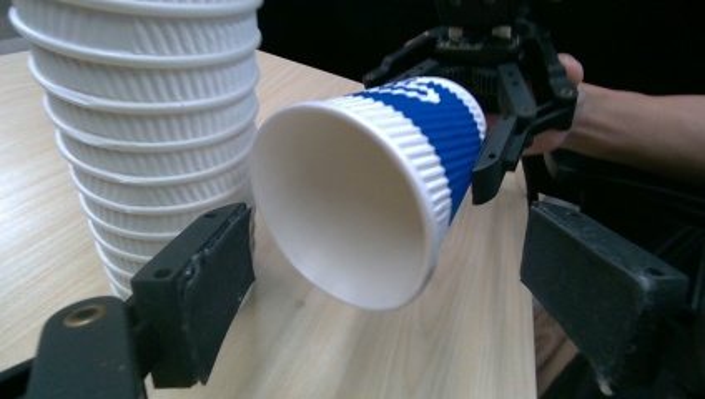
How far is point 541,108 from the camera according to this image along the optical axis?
0.17 m

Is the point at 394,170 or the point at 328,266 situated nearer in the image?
the point at 394,170

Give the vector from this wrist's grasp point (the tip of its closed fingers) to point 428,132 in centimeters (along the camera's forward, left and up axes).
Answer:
(0.5, -1.5, 3.0)

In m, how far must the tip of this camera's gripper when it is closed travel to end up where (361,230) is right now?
0.01

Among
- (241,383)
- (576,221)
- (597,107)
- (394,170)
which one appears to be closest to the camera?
(576,221)

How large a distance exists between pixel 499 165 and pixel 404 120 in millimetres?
63

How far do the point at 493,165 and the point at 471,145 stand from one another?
0.01m

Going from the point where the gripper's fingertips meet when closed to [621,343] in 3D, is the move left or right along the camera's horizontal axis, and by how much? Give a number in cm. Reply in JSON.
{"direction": "right", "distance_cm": 3.5}

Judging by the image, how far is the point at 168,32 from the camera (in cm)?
10.8

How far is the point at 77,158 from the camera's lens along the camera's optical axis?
13.3cm

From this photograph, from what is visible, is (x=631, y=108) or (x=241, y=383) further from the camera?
(x=631, y=108)

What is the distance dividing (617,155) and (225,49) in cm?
33.2

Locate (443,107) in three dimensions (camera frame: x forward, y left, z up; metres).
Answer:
(0.138, -0.035, 0.035)

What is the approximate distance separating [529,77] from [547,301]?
16.0cm

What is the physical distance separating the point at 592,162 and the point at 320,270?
0.32 m

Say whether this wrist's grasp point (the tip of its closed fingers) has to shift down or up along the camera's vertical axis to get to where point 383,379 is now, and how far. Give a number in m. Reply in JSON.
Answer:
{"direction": "down", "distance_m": 0.094}

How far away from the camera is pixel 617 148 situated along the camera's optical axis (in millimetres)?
304

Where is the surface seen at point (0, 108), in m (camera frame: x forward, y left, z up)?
(0.329, 0.322, 0.083)

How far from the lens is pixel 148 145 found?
125 millimetres

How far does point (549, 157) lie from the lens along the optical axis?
0.37 m

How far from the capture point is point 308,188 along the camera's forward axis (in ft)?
0.43

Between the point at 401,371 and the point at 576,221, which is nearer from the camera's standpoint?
the point at 576,221

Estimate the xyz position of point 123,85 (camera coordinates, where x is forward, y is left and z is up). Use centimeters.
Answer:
(11.2, 7.2, 3.6)

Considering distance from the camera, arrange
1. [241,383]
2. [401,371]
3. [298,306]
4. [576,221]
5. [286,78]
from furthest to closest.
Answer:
1. [286,78]
2. [298,306]
3. [401,371]
4. [241,383]
5. [576,221]

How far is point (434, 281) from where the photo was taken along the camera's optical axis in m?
0.27

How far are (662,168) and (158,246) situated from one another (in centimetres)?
39.2

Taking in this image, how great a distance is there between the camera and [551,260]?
3.03 inches
